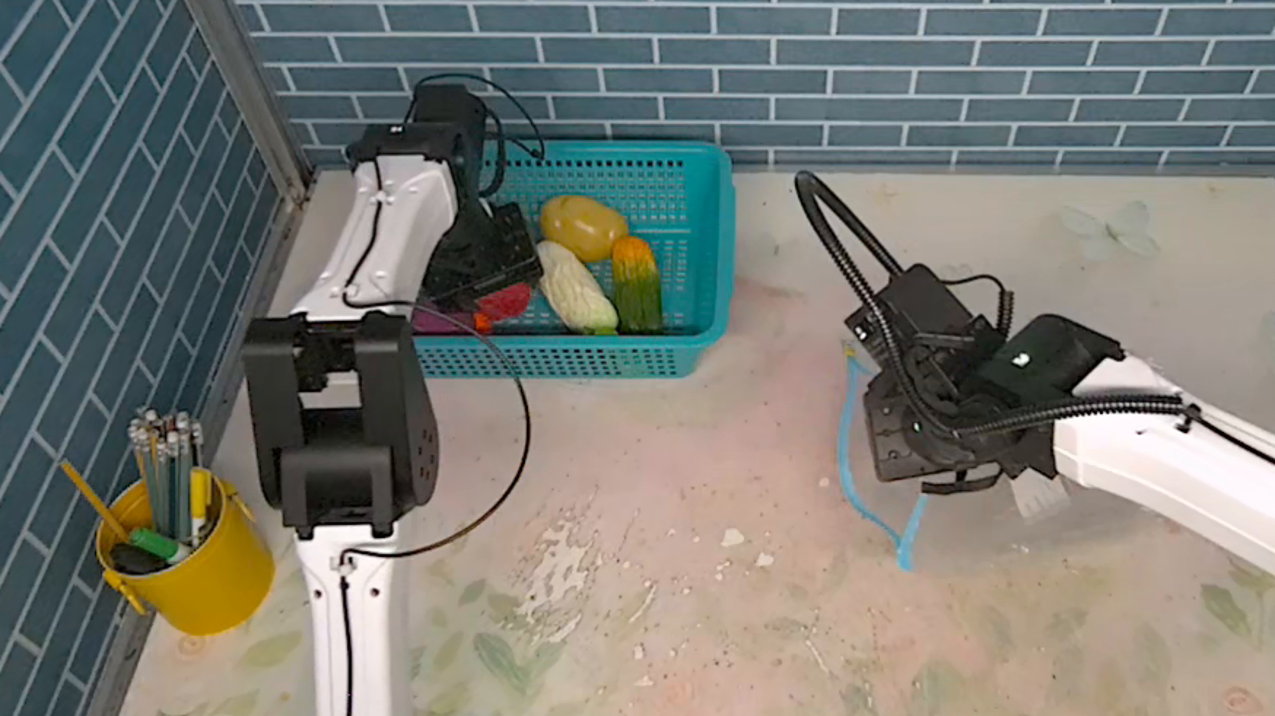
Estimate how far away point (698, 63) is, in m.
1.152
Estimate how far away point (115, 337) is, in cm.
93.2
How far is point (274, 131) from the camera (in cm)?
118.9
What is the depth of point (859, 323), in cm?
67.6
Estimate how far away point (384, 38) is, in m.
1.126
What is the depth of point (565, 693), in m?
0.865
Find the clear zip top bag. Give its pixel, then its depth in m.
(929, 522), 0.811 m
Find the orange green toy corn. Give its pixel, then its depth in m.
(633, 274), 1.080 m
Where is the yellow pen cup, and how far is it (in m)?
(223, 584), 0.823 m
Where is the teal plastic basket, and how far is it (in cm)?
(680, 197), 114.4 cm
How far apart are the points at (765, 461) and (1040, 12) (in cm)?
53.7
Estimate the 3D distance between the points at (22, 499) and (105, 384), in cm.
12.4
